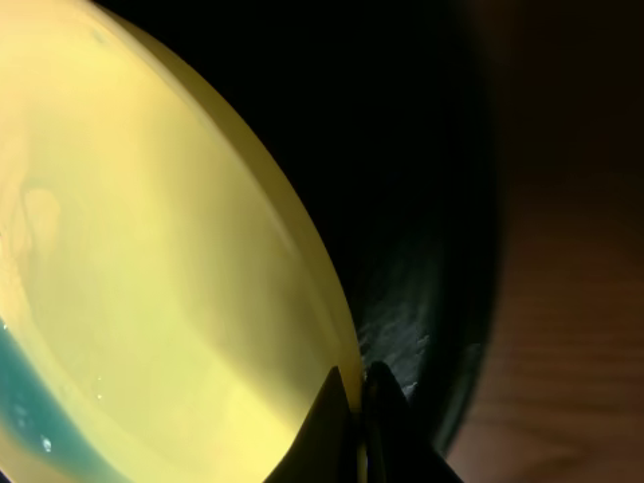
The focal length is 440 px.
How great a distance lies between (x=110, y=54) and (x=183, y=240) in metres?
0.044

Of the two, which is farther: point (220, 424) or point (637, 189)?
point (637, 189)

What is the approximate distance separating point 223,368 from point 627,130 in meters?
0.155

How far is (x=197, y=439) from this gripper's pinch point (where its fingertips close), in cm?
4.3

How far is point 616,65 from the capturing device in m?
0.146

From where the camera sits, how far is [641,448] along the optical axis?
157 mm

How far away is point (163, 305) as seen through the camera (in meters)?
0.109

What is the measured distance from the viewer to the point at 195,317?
108 mm

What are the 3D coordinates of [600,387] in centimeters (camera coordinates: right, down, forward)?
(10.4, 5.5, 15.6)

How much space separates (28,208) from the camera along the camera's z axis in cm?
11.6

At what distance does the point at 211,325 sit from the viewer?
0.107 meters

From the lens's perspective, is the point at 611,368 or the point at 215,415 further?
the point at 611,368

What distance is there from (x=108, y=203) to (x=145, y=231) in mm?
11

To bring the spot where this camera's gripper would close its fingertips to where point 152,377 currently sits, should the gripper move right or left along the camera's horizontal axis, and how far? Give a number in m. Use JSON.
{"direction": "left", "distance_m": 0.049}

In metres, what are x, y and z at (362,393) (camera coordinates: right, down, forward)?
(0.008, 0.029, 0.082)

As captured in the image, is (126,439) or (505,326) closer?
(126,439)

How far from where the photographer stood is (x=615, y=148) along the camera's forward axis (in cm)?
14.8

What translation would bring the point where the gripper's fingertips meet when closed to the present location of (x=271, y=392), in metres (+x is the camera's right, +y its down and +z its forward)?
(-0.017, 0.001, 0.009)

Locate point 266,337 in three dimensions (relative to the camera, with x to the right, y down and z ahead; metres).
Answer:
(-0.013, 0.022, 0.103)

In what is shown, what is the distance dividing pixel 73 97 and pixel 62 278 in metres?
0.047

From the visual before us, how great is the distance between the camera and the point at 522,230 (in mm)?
154

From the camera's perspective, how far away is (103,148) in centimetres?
10.5

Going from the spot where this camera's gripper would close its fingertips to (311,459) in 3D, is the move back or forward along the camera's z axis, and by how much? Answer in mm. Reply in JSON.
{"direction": "back", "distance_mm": 36}

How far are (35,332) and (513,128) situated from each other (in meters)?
0.163

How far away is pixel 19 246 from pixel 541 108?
168mm
